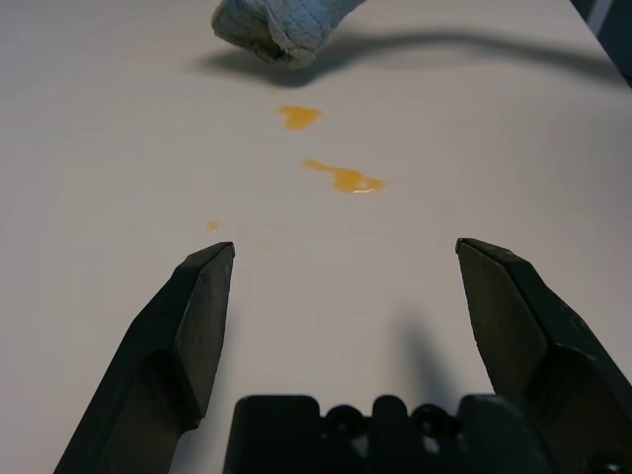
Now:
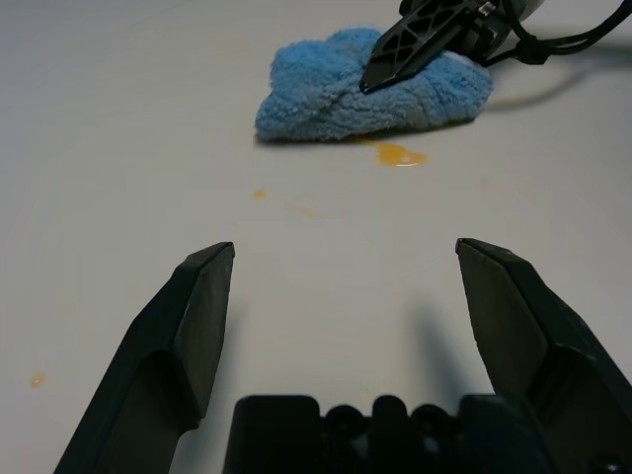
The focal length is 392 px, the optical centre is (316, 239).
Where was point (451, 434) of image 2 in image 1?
on the gripper
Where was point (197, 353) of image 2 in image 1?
on the gripper
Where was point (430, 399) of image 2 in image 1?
hidden
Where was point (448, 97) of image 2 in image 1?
moved
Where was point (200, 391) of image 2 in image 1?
on the gripper
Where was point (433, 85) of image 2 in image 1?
moved
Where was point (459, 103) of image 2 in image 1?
moved
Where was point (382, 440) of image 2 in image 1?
on the gripper
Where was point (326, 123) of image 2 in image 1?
moved
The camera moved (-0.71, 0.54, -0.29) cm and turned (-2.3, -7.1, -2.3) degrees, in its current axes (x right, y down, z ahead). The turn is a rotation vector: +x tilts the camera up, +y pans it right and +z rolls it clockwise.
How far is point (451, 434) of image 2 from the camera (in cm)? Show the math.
Match in image 1: it moves with the camera, so can't triangulate
Depth by eye ≈ 6.0 cm
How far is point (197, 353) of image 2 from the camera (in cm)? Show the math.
Match in image 1: it moves with the camera, so can't triangulate
Depth by eye ≈ 8.7 cm
